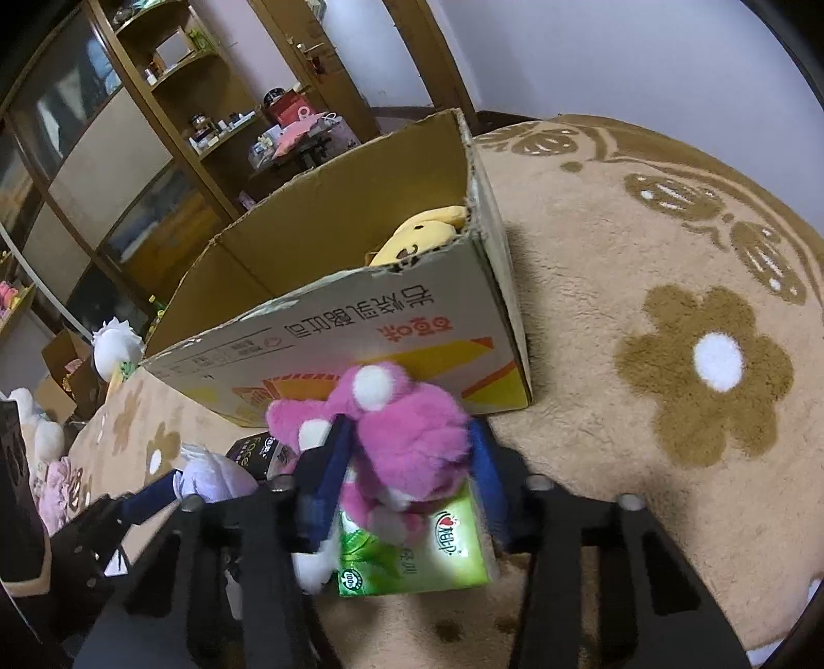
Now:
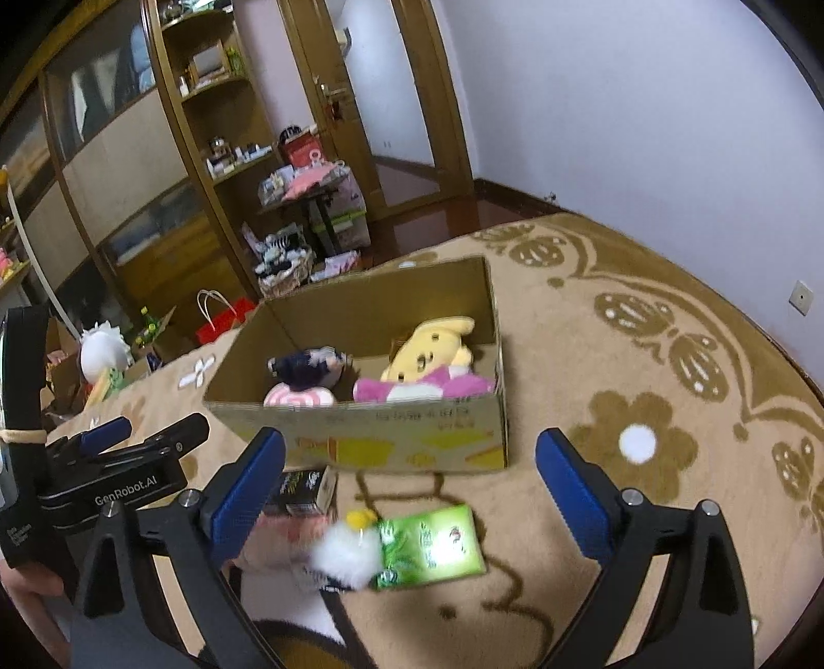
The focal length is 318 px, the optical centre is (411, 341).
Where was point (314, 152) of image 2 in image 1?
[302, 109]
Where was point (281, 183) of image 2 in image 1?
[270, 143]
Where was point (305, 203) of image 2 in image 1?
[299, 158]
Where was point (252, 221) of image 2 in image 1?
[248, 188]
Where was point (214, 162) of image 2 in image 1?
[198, 139]
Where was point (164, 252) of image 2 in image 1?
[164, 238]
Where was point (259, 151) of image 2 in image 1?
[242, 118]
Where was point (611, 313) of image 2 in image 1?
[647, 194]
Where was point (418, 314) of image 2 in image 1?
[395, 211]
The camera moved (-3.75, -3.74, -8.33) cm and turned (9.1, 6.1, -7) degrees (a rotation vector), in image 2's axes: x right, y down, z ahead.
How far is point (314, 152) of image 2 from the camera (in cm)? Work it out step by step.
Same point in image 1: (302, 109)
Lens distortion: too large to triangulate
Depth ≈ 146.5 cm
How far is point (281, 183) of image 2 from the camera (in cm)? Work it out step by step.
Same point in image 1: (270, 143)
Lens distortion: too large to triangulate
Depth ≈ 116.4 cm
